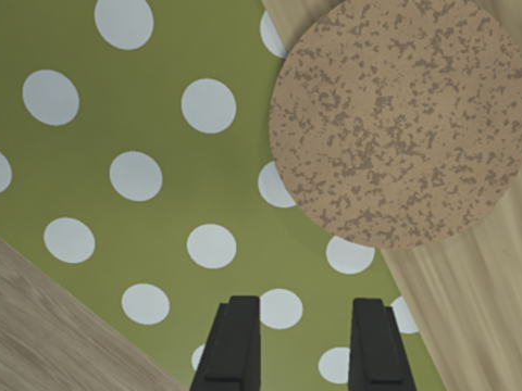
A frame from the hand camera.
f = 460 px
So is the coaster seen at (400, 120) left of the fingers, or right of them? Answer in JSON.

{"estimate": "right"}

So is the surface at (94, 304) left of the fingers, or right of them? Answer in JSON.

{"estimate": "left"}

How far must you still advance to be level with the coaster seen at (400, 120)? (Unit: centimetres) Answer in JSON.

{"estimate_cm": 8.1}

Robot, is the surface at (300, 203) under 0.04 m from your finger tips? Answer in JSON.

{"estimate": false}

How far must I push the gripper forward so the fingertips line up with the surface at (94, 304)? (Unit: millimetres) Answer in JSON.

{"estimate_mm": 86}

